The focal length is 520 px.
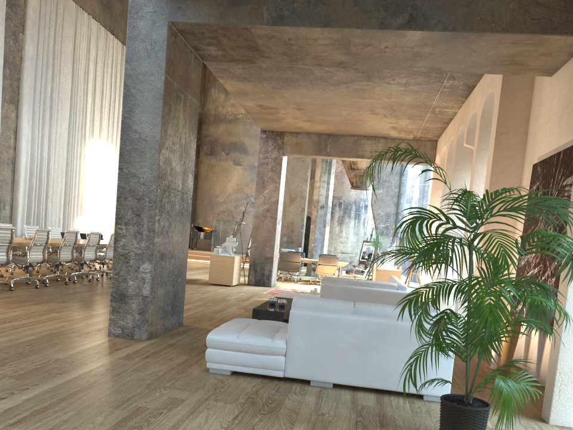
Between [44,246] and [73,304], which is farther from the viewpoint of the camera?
[44,246]

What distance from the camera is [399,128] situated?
11.8 m

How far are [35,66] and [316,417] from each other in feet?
55.6

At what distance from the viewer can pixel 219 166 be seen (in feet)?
89.9

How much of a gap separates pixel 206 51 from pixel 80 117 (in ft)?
48.9

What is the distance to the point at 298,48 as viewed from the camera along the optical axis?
5941 mm

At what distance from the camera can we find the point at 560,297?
386cm

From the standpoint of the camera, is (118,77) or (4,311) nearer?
(4,311)

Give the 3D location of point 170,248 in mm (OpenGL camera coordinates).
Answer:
(-1319, -384, -5945)

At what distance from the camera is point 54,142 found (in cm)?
1813

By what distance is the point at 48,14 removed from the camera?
17668mm

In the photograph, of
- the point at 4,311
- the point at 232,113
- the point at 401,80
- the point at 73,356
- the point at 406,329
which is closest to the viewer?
the point at 406,329

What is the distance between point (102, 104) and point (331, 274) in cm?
1199

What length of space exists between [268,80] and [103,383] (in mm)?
6553

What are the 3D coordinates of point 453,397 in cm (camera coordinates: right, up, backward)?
(109, -118, -326)

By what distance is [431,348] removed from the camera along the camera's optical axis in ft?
9.59

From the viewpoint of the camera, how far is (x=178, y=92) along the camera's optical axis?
19.5 feet

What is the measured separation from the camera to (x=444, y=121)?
10803 mm

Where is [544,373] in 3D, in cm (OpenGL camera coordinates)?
(252, -154, -494)

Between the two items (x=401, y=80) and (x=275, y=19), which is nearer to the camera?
(x=275, y=19)

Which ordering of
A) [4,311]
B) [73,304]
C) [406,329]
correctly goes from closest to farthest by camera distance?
[406,329], [4,311], [73,304]

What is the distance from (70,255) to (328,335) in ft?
24.3

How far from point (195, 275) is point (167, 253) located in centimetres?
885
